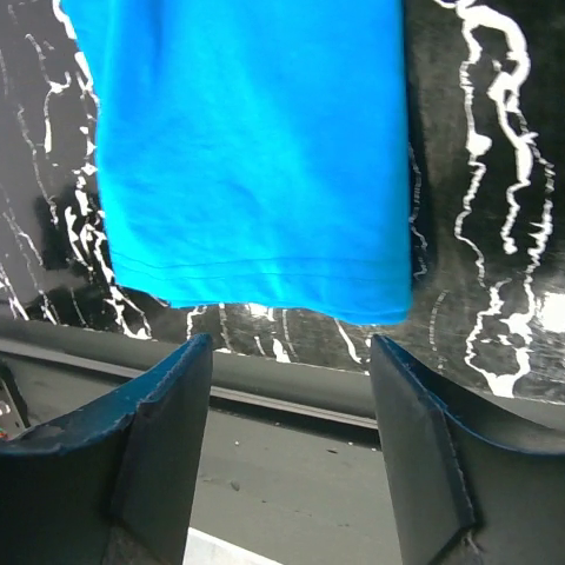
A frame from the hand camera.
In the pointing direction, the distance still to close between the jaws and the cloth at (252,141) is 3.2 inches.
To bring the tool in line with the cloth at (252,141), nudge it left.
